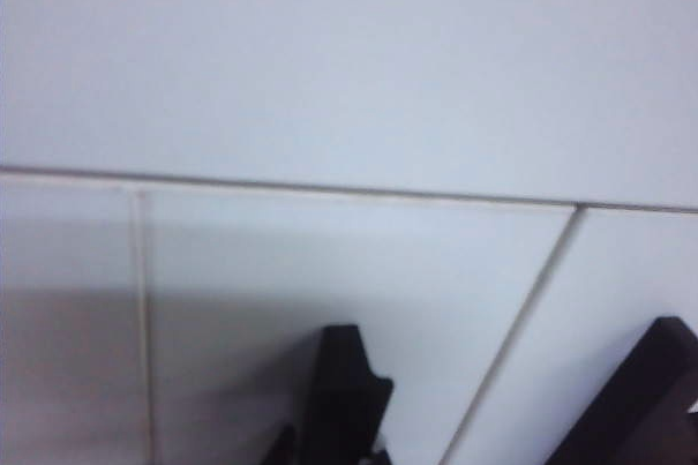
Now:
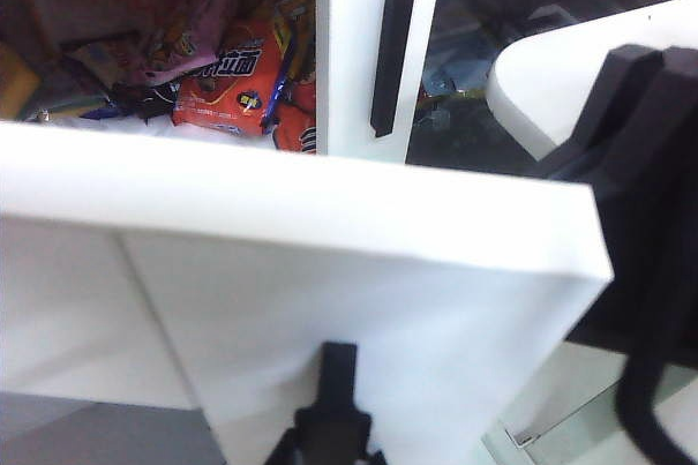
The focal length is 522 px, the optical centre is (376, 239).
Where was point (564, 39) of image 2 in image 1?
out of view
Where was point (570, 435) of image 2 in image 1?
out of view
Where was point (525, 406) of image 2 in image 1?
out of view
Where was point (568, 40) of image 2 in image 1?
out of view
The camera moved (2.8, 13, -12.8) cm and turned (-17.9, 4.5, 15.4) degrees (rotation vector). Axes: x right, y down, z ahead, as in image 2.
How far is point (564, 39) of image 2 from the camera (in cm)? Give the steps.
Match in image 1: out of view, so can't triangulate
Estimated depth ≈ 31.3 cm
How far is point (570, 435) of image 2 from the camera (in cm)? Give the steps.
Match in image 1: out of view, so can't triangulate
Estimated depth ≈ 52.4 cm
